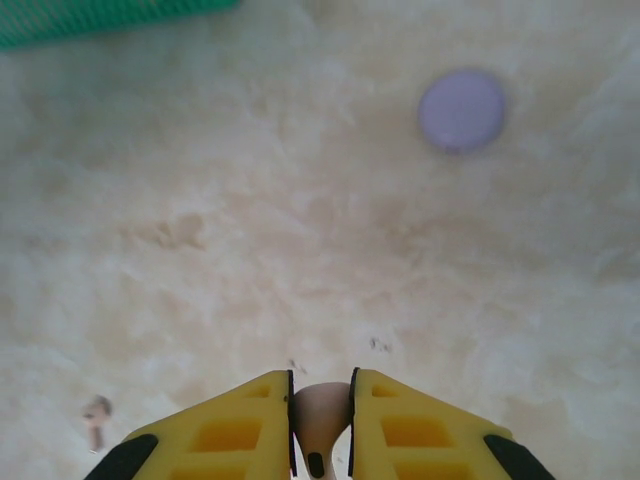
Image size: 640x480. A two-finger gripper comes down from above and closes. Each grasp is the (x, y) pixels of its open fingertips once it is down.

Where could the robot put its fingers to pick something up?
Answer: [[401, 120], [521, 119]]

